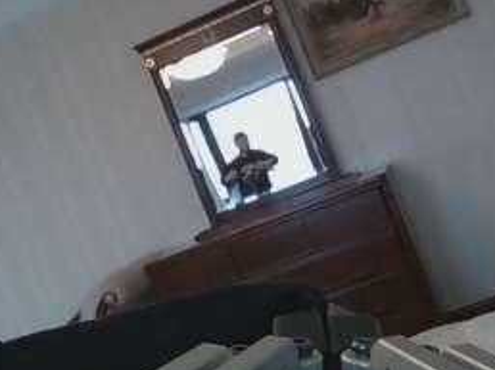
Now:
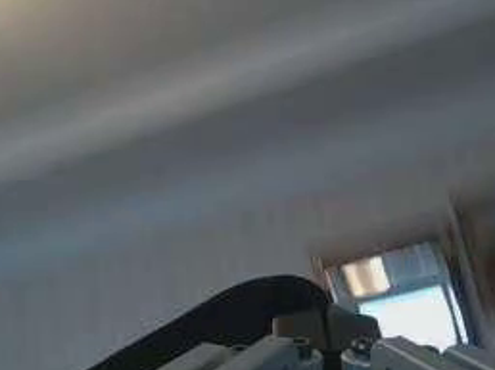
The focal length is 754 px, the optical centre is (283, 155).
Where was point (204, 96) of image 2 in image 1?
out of view
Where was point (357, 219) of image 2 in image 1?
[179, 4]
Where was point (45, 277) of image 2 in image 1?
out of view
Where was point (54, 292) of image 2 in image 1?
out of view
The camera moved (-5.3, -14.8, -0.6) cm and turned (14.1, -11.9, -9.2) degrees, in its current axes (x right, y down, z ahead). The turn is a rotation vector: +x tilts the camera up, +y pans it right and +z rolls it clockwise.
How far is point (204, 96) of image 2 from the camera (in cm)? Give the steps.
Same point in image 1: out of view, so can't triangulate
Estimated depth ≈ 316.3 cm
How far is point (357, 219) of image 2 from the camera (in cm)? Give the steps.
Same point in image 1: (179, 4)
Lens distortion: small
With the camera's turn undone = (179, 4) rotated by (-14.1, 11.9, 9.2) degrees = (347, 190)
Shift in y = 190 - 219 = -29 px
Pixels from centre = 190 - 155 = 35 px
Depth = (focal length * move down - pixels from centre * move ahead) / shift = (754 * (-14.8) - 35 * (-0.6)) / (-29) = (-11159.2 - (-21)) / (-29) = -11138.2 / (-29) = 384.1 cm
